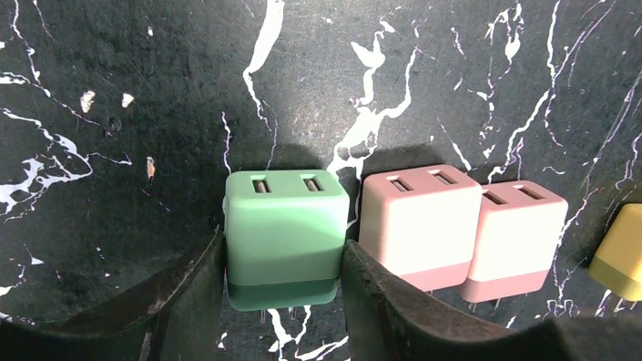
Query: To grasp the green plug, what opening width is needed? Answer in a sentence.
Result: In reality, the green plug is 4.1 cm wide.
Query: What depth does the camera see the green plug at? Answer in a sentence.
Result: From the look of it, the green plug is 13.0 cm from the camera.
